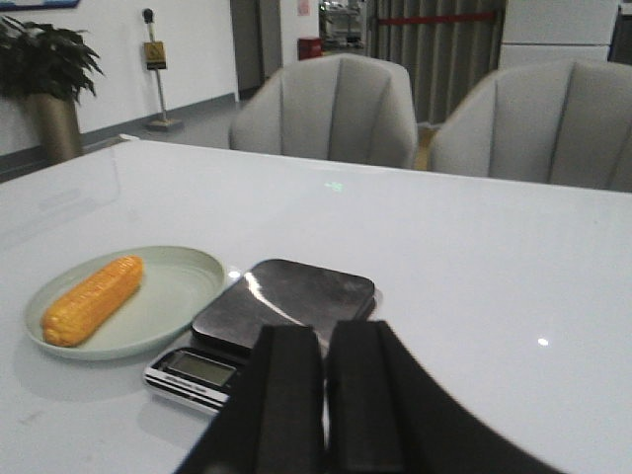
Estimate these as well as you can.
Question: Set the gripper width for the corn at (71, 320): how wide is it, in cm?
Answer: ~4.3 centimeters

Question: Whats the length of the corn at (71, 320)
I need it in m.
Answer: ~0.128 meters

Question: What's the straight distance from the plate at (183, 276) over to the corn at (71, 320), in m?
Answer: ~0.139 meters

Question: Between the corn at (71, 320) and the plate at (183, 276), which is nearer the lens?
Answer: The corn

